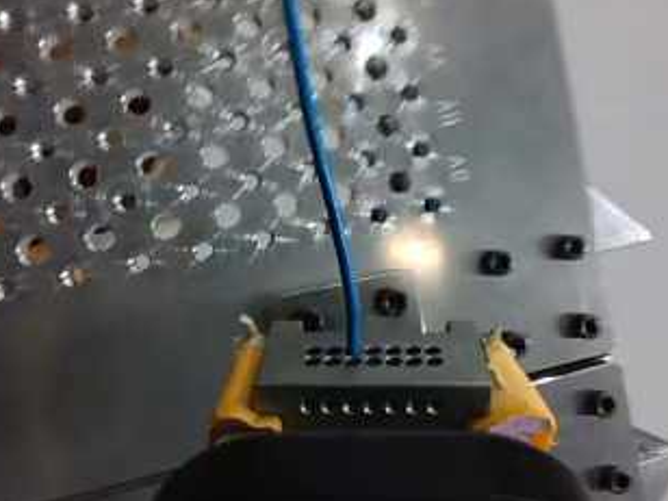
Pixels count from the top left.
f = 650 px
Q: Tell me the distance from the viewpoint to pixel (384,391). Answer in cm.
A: Estimated at 11.1 centimetres.
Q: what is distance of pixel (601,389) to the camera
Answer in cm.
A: That's 24.1 centimetres.
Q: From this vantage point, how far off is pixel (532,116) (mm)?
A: It's 239 millimetres away.
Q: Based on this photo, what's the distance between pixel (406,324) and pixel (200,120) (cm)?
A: My estimate is 9.7 centimetres.
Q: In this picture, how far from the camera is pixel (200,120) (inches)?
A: Approximately 8.5 inches.
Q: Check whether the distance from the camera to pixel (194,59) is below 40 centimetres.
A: Yes
